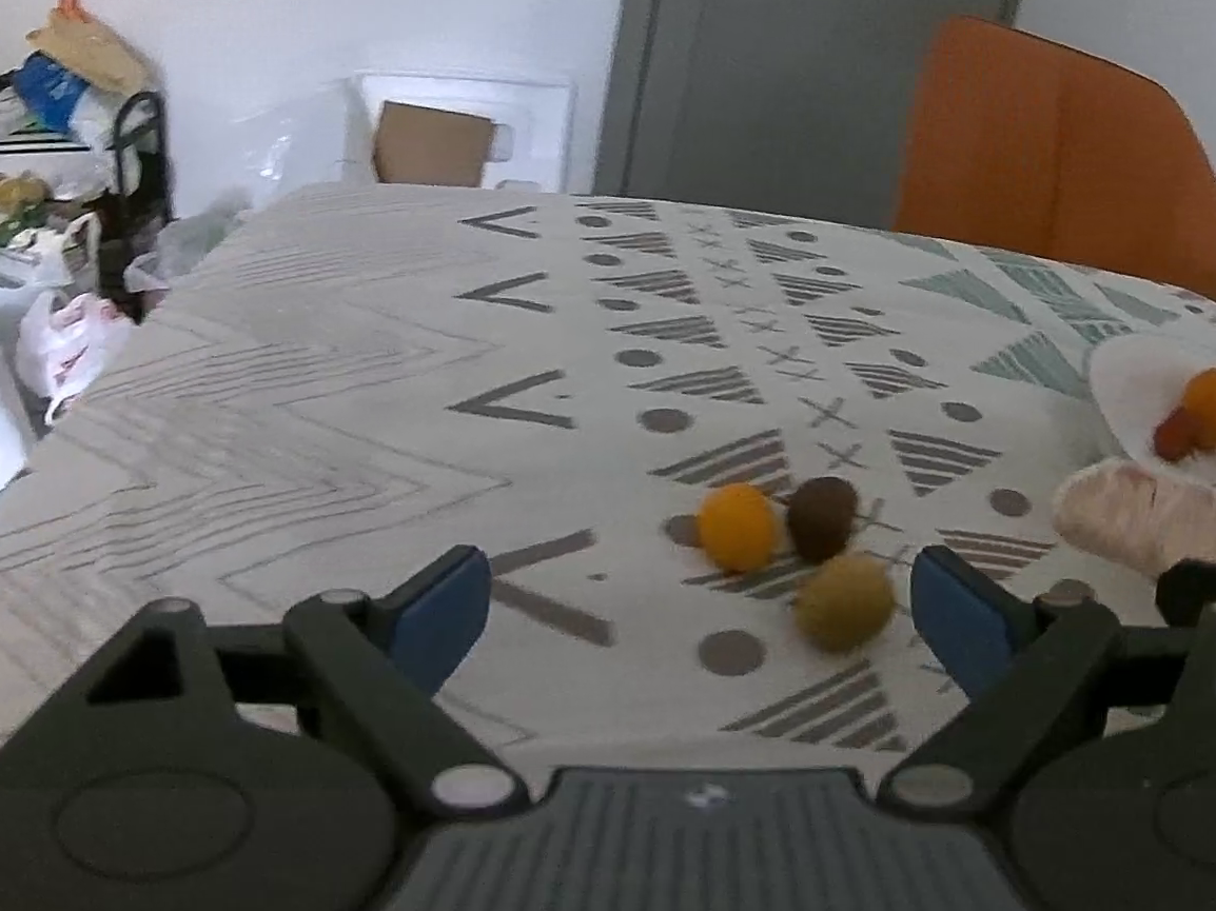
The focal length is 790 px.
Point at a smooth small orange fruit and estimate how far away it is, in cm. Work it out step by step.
Pixel: (737, 528)
Edge pixels: (729, 484), (747, 573)
Apparent size = sqrt((747 - 729)**2 + (573 - 484)**2) = 91 px
Real size ~ 2.7 cm
Depth = focal length * real size / apparent size = 790 * 2.7 / 91 = 23.4 cm
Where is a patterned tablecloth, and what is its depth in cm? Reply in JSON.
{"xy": [292, 428], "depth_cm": 23.8}
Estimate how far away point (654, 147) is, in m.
1.650
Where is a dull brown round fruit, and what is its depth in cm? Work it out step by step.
Pixel: (824, 517)
Edge pixels: (785, 519), (856, 523)
Apparent size = sqrt((856 - 785)**2 + (523 - 519)**2) = 71 px
Real size ~ 2.2 cm
Depth = focal length * real size / apparent size = 790 * 2.2 / 71 = 24.5 cm
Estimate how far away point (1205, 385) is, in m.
0.330
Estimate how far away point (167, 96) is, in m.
1.362
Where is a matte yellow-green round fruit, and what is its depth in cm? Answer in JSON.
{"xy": [845, 601], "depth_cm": 20.2}
